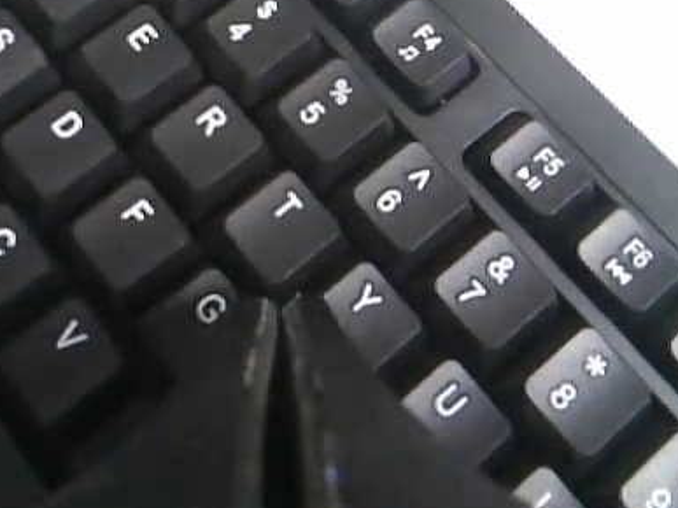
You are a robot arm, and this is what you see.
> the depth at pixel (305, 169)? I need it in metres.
Approximately 0.139 m.
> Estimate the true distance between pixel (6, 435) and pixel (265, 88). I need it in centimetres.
About 6.6 cm.
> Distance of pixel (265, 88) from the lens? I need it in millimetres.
Looks like 141 mm.
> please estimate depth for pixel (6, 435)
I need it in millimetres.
That's 125 mm.
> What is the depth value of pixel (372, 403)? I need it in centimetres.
Pixel (372, 403) sits about 8.8 cm away.
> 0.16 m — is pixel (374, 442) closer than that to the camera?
Yes
